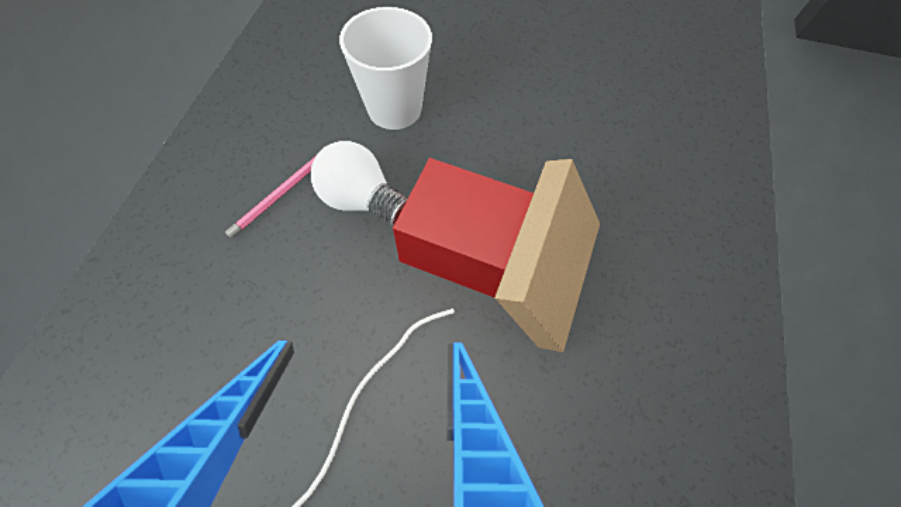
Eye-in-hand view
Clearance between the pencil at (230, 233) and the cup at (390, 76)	5 cm
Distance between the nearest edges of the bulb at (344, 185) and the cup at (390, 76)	5 cm
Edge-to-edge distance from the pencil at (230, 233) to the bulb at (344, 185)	2 cm
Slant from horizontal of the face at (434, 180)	0°
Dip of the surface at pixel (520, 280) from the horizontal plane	33°
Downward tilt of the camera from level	65°
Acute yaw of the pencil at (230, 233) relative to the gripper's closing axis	52°
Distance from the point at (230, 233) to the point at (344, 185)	11 cm
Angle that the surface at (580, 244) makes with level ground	57°
